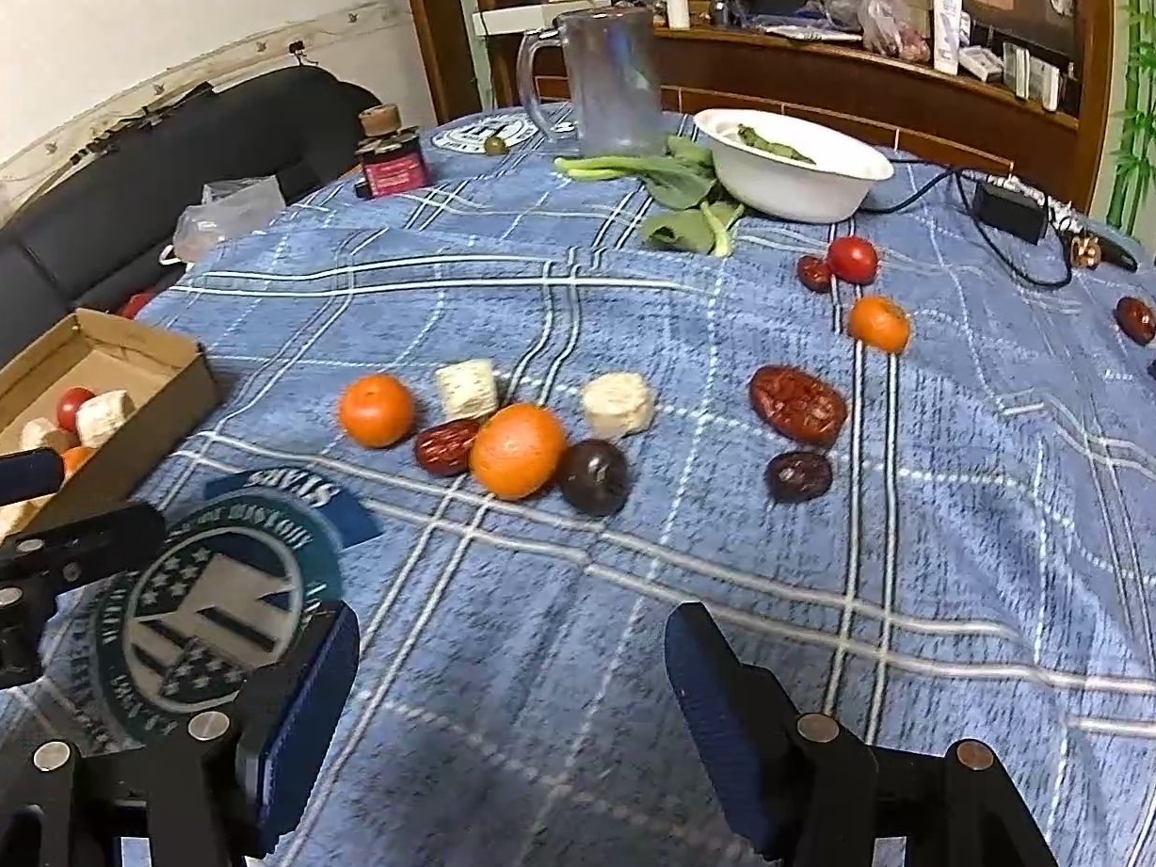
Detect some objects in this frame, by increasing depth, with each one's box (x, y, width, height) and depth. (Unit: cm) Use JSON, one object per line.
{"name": "dark brown round fruit", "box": [765, 451, 68, 52], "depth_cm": 18.9}
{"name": "dark brown round fruit", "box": [557, 439, 75, 78], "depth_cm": 19.3}
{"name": "red dried date", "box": [748, 365, 99, 81], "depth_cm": 20.6}
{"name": "red dried date", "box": [413, 419, 68, 57], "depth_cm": 22.4}
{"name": "red cherry tomato", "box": [827, 236, 52, 49], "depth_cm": 27.9}
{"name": "dark brown round fruit", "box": [796, 255, 36, 39], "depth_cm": 28.4}
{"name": "white bowl", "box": [695, 109, 198, 115], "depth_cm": 30.5}
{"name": "green leafy vegetable", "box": [641, 208, 75, 46], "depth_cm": 34.4}
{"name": "clear plastic pitcher", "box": [517, 8, 149, 149], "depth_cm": 37.9}
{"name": "green leafy vegetable", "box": [555, 156, 161, 53], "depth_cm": 39.3}
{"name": "green leafy vegetable", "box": [667, 136, 47, 34], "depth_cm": 41.4}
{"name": "small jar", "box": [357, 104, 73, 94], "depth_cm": 44.9}
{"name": "clear plastic bag", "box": [171, 177, 115, 88], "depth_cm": 71.8}

